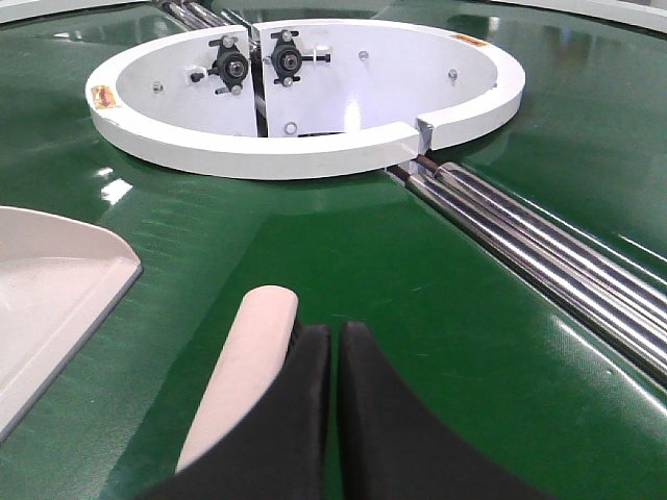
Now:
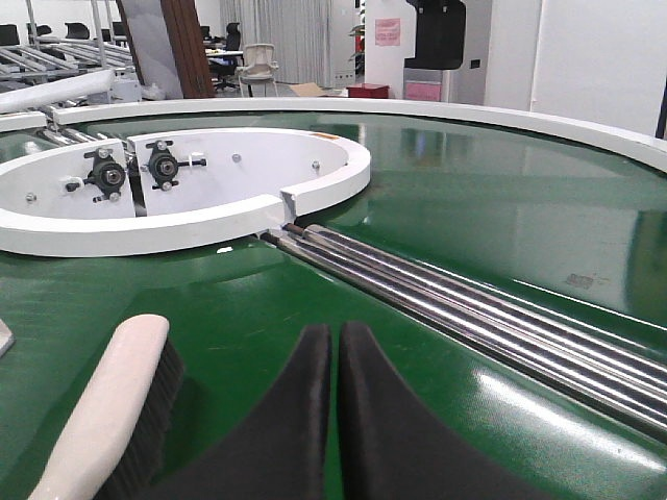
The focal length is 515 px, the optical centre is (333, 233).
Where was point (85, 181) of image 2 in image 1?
[209, 72]
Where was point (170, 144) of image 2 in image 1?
[295, 34]
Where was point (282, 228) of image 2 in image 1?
[412, 161]
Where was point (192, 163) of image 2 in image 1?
[316, 58]
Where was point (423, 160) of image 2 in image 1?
[585, 81]
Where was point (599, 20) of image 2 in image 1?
out of view
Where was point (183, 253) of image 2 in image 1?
[307, 183]
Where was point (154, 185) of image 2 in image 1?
[276, 79]
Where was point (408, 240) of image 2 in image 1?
[561, 197]
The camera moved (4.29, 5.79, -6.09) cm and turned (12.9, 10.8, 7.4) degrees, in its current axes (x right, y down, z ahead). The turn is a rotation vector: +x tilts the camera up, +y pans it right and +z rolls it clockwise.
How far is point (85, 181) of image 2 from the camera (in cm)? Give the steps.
Match in image 1: (209, 72)
Lens distortion: small
With the camera's turn undone = (209, 72) rotated by (-12.9, -10.8, -7.4) degrees = (94, 210)
Disparity in y = 210 - 181 = 29 px
Pixels from centre = 210 - 233 = -23 px
Depth = (focal length × move down - pixels from centre × move ahead) / disparity = (515 × 5.79 - (-23) × (-6.09)) / 29 = (2981.85 - 140.07) / 29 = 2841.78 / 29 = 98.0 cm
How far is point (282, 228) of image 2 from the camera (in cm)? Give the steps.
Match in image 1: (412, 161)
Lens distortion: small
With the camera's turn undone = (412, 161) rotated by (-12.9, -10.8, -7.4) degrees = (312, 275)
Disparity in y = 275 - 228 = 47 px
Pixels from centre = 275 - 233 = 42 px
Depth = (focal length × move down - pixels from centre × move ahead) / disparity = (515 × 5.79 - 42 × (-6.09)) / 47 = (2981.85 - (-255.78)) / 47 = 3237.63 / 47 = 68.9 cm
